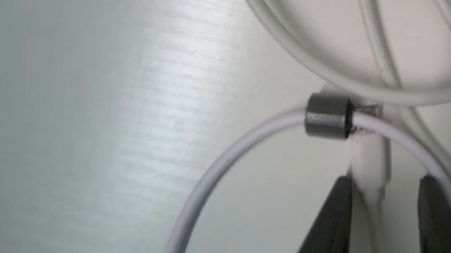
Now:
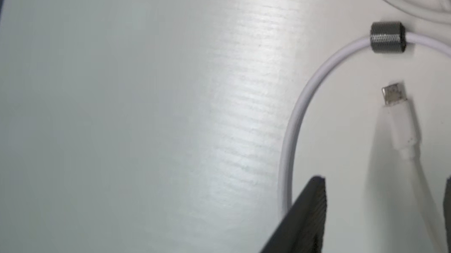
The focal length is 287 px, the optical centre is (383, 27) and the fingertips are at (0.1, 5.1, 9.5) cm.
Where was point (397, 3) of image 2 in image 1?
[324, 73]
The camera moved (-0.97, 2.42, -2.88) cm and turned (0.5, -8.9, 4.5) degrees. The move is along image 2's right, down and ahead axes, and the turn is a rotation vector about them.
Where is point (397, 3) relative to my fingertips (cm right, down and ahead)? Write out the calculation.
In image 1: (324, 73)
Lens distortion: small
With the camera's turn undone = (324, 73) rotated by (-0.5, 8.9, -4.5) degrees = (373, 77)
Disparity in y = 77 - 3 = 74 px
Pixels from centre = 77 - 27 = 50 px
Depth = (focal length * move down - pixels from centre * move ahead) / disparity = (287 * 2.42 - 50 * (-2.88)) / 74 = (694.54 - (-144)) / 74 = 838.54 / 74 = 11.3 cm
Right of the camera = (x - centre x) * depth / focal length = (397 - 383) * 11.3 / 287 = 0.6 cm
Down from the camera = (y - centre y) * depth / focal length = (3 - 27) * 11.3 / 287 = -0.9 cm
Offset = (right, down, depth) - fingertips = (0.6, -0.9, 11.3) - (0.1, 5.1, 9.5) = (0.5, -6.0, 1.8) cm
Between the fingers? no
